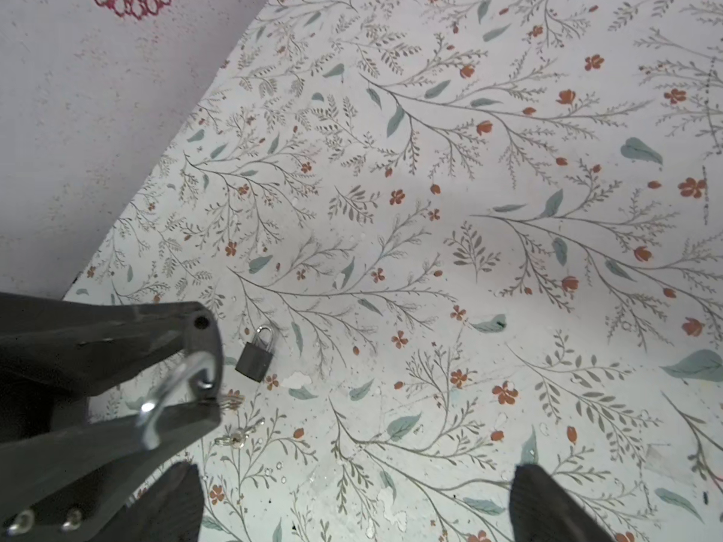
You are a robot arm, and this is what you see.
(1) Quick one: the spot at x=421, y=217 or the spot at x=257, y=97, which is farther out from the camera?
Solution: The spot at x=257, y=97.
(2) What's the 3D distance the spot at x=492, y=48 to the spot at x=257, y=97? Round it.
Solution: 0.31 metres.
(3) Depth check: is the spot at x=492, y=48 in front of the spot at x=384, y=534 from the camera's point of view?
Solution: No.
